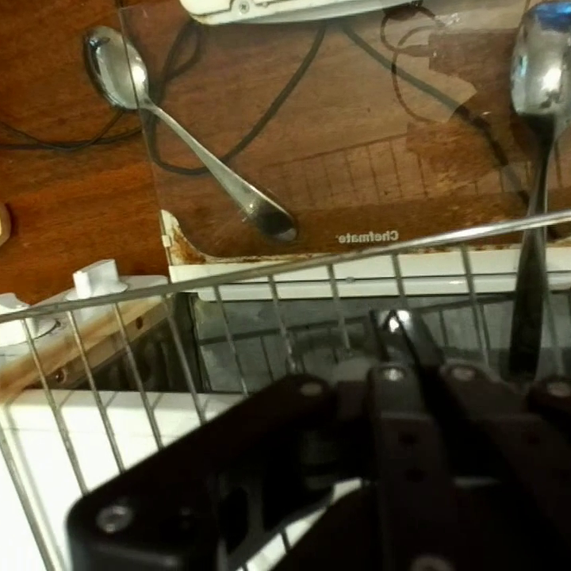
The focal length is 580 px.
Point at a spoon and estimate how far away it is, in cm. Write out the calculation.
Pixel: (260, 208)
Endpoints: (86, 36), (275, 239)
Size in pixels = sqrt((275 - 86)^2 + (239 - 36)^2) = 277 px
Real size ≈ 19.0 cm
Distance = focal length * real size / size in pixels = 580 * 19.0 / 277 = 39.8 cm
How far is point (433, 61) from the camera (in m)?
0.344
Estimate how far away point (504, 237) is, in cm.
34.5
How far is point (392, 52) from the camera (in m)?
0.349
